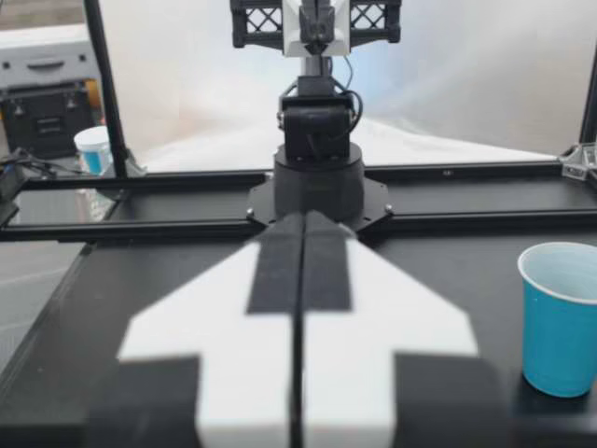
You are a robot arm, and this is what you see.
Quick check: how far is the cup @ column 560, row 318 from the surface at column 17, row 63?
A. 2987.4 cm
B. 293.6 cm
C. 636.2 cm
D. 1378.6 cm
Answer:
B.
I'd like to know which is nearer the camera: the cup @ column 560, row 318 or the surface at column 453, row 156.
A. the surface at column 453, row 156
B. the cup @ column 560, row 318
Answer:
B.
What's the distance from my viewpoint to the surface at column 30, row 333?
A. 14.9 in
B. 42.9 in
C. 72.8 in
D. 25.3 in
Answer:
D.
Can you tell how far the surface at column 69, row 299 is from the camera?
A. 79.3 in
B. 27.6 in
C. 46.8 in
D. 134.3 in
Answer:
B.
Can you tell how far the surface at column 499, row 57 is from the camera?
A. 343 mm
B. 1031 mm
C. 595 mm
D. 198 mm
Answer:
B.
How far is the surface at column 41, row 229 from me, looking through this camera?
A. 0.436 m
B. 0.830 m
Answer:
B.
